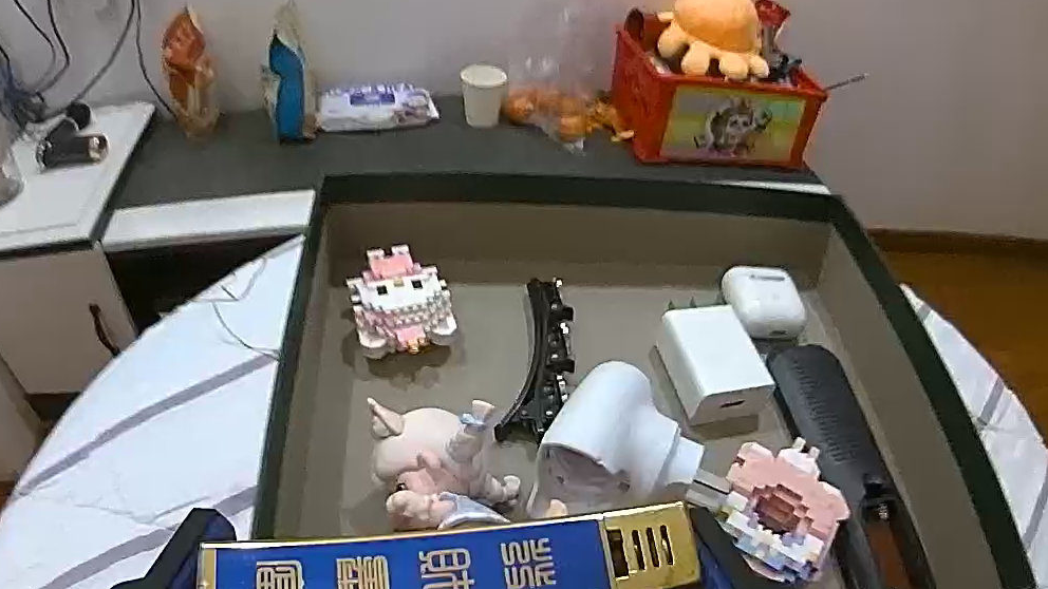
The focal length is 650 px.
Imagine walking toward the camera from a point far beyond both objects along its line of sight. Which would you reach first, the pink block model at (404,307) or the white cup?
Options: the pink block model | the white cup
the white cup
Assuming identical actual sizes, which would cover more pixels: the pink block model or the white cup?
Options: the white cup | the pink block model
the pink block model
